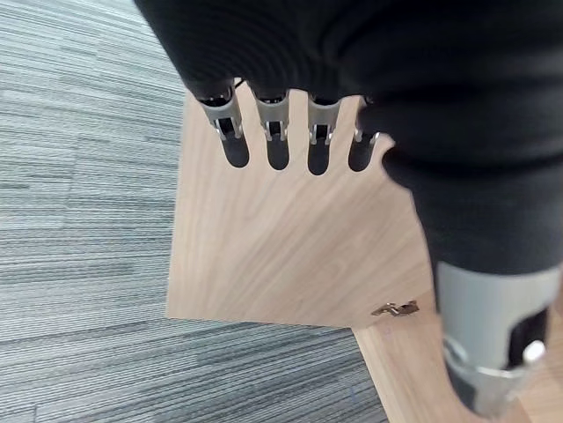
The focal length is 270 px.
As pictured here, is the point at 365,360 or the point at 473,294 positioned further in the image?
the point at 365,360

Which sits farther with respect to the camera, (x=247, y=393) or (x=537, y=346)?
(x=247, y=393)

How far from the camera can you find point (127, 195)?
0.528m

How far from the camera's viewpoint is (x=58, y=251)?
1.455ft

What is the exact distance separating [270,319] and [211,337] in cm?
10.9

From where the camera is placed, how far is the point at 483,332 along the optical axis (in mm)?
84

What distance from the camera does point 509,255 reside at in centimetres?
6.8

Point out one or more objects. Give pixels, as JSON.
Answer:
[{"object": "wooden door", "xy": [281, 248]}, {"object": "small metal hinge", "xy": [396, 308]}]

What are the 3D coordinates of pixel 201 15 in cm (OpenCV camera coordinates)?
(-1.8, -4.4, 5.6)

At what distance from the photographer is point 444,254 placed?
0.079 meters

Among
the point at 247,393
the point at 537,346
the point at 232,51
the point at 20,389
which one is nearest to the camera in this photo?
the point at 232,51

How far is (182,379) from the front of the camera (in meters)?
0.440

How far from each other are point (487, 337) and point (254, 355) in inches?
18.67

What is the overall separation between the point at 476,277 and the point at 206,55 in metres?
0.092

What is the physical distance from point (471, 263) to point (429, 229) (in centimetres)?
1.4

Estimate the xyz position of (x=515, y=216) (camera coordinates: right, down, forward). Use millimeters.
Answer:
(51, -3, 61)

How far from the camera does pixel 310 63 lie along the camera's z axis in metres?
0.066

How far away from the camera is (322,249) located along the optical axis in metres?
0.333
